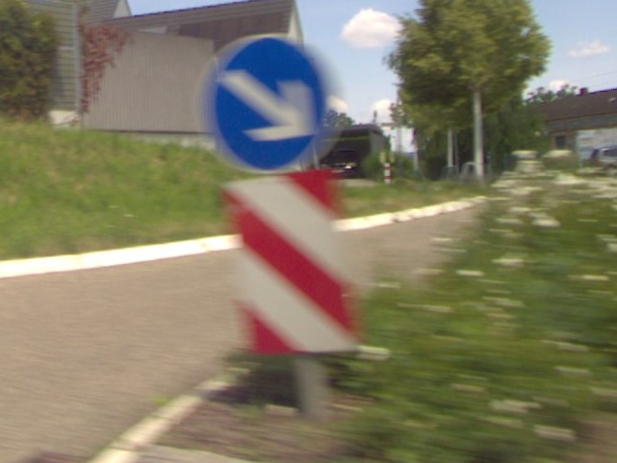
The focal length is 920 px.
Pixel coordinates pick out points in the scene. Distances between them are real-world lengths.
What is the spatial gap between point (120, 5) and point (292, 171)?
47.7 m

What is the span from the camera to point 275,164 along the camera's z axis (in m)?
4.10

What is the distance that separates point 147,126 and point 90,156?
475 centimetres

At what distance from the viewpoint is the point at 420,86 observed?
30754mm

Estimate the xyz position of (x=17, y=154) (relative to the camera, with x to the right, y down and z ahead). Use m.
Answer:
(-5.84, -1.47, 17.98)

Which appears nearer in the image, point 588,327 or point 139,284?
point 588,327

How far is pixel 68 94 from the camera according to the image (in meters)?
21.8

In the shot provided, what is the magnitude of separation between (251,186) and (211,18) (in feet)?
138

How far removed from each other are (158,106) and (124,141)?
2652 mm

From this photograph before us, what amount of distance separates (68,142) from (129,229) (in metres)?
7.20

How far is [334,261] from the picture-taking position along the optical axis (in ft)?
13.3

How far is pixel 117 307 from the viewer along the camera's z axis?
8376 millimetres

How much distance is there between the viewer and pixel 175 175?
20768mm

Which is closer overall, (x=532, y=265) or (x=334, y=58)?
(x=334, y=58)

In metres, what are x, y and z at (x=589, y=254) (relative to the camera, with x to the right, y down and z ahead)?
(1.64, 0.11, 6.22)

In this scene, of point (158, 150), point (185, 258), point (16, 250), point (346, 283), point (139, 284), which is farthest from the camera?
point (158, 150)

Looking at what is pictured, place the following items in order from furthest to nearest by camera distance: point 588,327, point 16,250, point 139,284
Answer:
point 16,250, point 139,284, point 588,327

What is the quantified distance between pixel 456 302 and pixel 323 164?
1327mm

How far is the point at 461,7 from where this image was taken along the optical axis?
28.9 meters

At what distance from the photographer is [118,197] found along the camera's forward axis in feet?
58.3

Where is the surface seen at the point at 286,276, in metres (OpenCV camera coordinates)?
(-0.10, 0.19, 4.13)

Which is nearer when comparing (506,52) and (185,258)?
(185,258)

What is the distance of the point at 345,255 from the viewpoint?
13.3ft
